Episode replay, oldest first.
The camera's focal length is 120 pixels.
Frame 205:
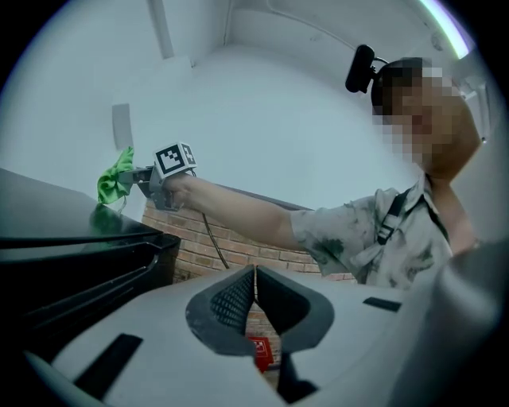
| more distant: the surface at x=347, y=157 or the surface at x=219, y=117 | the surface at x=347, y=157 |
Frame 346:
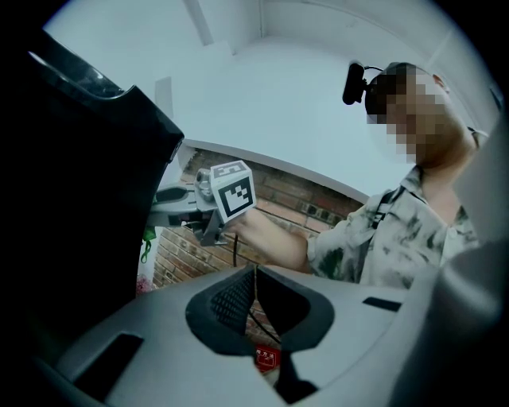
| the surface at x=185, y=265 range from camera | 55.5cm |
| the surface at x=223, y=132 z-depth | 46.5cm |
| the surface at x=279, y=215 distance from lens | 54.0cm |
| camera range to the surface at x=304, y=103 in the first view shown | 68.8cm |
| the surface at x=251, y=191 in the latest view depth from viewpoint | 19.0cm |
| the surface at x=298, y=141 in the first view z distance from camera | 62.3cm |
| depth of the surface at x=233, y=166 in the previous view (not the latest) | 53.3cm |
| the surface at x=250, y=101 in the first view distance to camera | 60.6cm |
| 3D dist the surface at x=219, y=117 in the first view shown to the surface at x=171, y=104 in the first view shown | 34.1cm |
